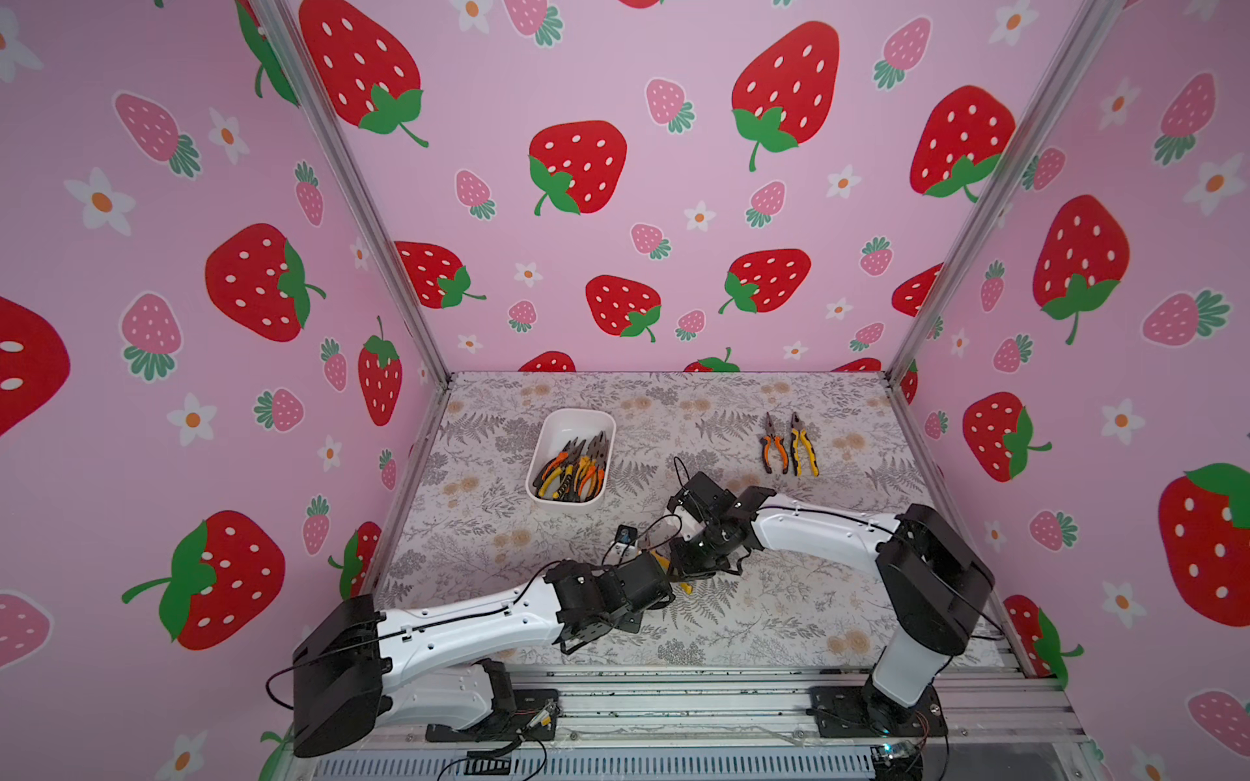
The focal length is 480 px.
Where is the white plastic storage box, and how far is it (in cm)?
(558, 427), 107.9 cm
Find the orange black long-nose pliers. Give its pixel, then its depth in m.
(771, 437), 1.094 m
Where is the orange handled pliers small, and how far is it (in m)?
(597, 470), 1.010 m
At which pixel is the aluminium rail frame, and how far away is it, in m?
(717, 725), 0.746 m
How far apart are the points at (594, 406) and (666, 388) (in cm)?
19.1
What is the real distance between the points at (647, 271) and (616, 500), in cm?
50.2
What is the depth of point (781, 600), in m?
0.875
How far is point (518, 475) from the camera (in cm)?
104.6
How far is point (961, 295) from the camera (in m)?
1.042
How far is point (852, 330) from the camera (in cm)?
117.4
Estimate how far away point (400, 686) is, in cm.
43.3
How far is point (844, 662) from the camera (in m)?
0.804
